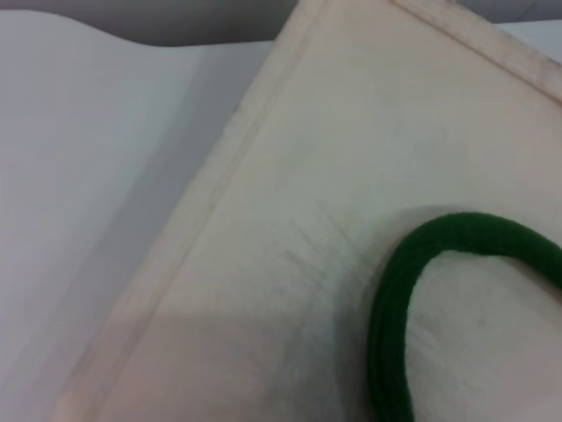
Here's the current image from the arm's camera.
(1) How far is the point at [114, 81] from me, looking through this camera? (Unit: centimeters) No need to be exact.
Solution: Somewhere near 24 cm.
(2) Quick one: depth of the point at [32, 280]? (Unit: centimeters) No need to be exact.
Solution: That's 21 cm.
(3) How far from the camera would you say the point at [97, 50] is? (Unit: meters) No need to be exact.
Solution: Approximately 0.24 m.
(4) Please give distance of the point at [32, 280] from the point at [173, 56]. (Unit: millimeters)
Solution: It's about 119 mm.
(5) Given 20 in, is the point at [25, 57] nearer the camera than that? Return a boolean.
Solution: true
